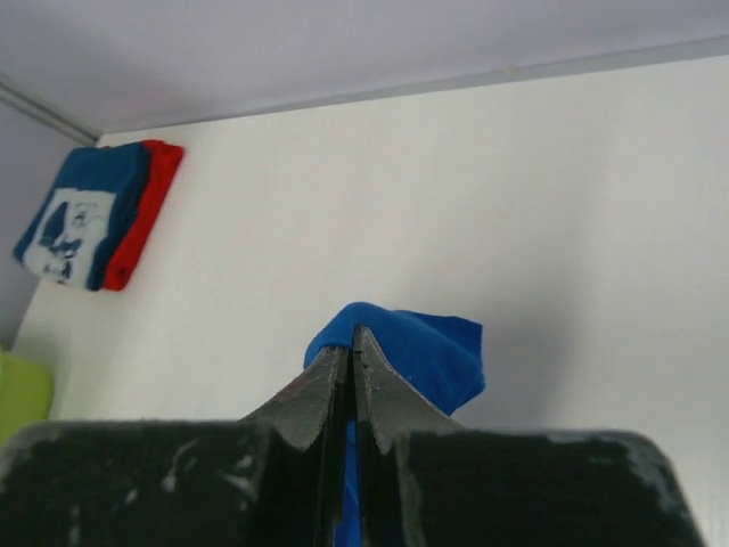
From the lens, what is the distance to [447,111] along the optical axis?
0.427 meters

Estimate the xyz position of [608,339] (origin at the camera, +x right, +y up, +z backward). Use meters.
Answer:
(0.164, -0.041, -0.297)

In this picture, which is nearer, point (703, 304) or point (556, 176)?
point (703, 304)

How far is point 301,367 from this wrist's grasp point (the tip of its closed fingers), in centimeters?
27.9

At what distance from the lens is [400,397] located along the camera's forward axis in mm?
90

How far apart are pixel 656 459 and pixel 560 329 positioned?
0.304m

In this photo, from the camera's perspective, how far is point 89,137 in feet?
2.699

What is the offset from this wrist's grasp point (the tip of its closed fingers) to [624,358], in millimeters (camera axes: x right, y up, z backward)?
(174, -33, -140)

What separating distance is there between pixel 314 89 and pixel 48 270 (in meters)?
0.466

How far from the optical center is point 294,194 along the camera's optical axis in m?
0.494

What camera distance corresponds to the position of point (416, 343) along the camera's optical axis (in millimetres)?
170

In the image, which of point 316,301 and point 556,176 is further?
point 316,301

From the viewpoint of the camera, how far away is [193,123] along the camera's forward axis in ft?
2.122

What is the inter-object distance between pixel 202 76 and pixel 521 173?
42.3cm

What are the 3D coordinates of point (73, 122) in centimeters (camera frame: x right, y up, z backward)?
(-52.2, 27.8, -79.2)

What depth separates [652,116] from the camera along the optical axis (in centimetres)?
33.1

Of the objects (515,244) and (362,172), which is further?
(362,172)

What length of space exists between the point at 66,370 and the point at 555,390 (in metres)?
0.628

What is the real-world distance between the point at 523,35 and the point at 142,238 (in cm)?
51.7

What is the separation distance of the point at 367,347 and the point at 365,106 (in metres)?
0.417

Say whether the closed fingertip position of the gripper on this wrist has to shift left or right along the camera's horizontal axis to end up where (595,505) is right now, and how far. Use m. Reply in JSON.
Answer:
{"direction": "right", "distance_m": 0.020}

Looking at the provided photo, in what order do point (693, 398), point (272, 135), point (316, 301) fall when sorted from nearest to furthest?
point (693, 398), point (316, 301), point (272, 135)

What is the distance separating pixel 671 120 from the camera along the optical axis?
0.324 meters

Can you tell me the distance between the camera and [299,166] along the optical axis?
504 millimetres

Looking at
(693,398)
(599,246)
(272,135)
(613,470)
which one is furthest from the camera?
(272,135)

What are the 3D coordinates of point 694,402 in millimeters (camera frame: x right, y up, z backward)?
(198, -75, -264)

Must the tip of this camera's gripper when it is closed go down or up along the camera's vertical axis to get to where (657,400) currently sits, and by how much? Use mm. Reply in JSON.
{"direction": "down", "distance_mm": 56}
